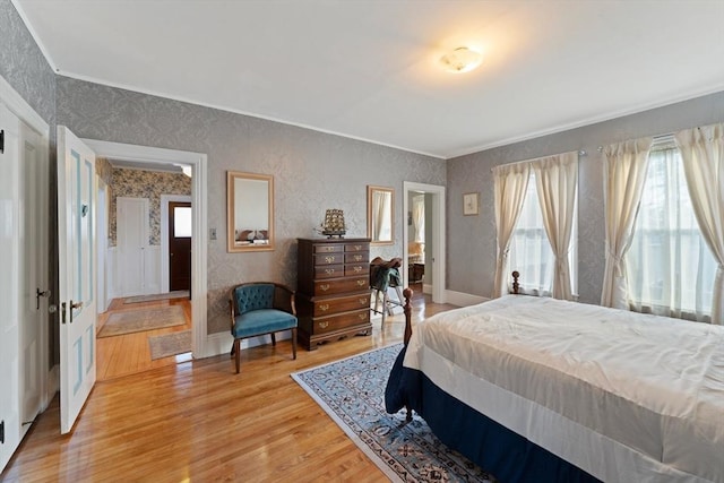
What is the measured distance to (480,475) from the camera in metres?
1.76

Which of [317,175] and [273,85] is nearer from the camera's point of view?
[273,85]

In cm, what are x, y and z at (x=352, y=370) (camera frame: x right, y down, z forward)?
(-9, 125, 308)

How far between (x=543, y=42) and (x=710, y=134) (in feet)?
7.31

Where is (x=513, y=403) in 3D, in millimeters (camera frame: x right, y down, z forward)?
(752, 805, 1579)

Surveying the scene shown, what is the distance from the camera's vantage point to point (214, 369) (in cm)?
312

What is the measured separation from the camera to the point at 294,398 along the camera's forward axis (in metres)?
2.58

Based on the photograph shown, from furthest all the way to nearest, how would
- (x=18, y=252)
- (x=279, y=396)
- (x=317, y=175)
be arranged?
(x=317, y=175) > (x=279, y=396) > (x=18, y=252)

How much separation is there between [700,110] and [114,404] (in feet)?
19.3

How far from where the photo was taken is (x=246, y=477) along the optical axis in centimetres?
176

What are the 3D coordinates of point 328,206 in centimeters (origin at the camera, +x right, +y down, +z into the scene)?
(-45, -48, 430)

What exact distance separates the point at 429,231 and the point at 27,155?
18.9 feet

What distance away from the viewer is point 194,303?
10.9 feet

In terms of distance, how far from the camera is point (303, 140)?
4047 millimetres

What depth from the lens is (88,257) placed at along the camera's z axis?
2.55 meters

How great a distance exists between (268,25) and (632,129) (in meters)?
3.95

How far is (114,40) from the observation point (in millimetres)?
2238

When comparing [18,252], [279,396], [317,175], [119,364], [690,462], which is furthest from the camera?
[317,175]

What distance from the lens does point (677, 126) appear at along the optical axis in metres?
3.26

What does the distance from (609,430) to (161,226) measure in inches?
297

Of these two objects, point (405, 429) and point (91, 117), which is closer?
point (405, 429)

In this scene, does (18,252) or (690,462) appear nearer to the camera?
(690,462)

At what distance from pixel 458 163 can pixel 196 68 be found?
13.9 feet
